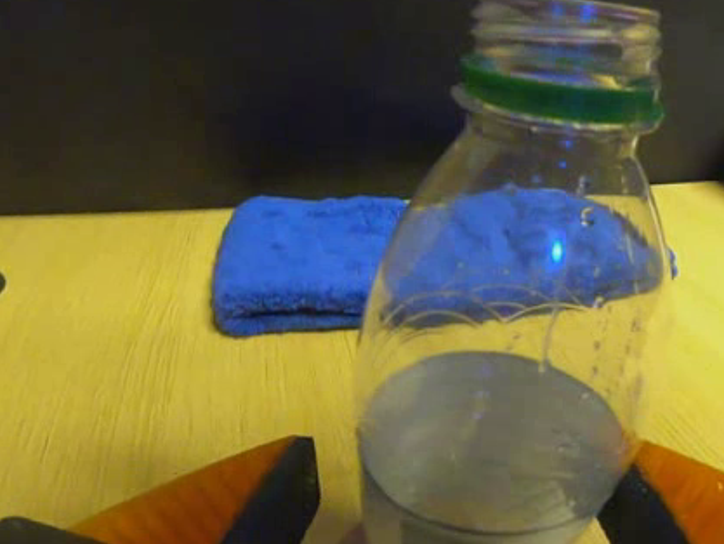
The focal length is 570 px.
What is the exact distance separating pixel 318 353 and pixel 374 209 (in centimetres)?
14.8

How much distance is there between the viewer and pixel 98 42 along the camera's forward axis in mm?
314

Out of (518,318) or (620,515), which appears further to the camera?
(620,515)

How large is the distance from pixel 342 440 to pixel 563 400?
0.18 m

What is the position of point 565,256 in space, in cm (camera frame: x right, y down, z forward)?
(3.2, -0.2, 8.3)

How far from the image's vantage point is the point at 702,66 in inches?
16.28

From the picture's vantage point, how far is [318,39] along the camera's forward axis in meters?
0.34

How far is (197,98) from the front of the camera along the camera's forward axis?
36.2 cm

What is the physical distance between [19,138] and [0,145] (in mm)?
20

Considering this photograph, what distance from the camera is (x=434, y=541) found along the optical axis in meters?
0.11

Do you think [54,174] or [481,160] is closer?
[481,160]

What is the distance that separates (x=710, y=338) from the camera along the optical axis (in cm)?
30.9

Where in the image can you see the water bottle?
[511,339]

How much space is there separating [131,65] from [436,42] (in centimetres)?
21.7

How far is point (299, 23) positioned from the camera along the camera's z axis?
332 mm

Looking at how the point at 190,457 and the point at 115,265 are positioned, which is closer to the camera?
the point at 190,457

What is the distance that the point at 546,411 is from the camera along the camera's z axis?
3.59 inches

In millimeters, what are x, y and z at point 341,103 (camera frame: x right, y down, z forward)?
(-17, -136, 381)
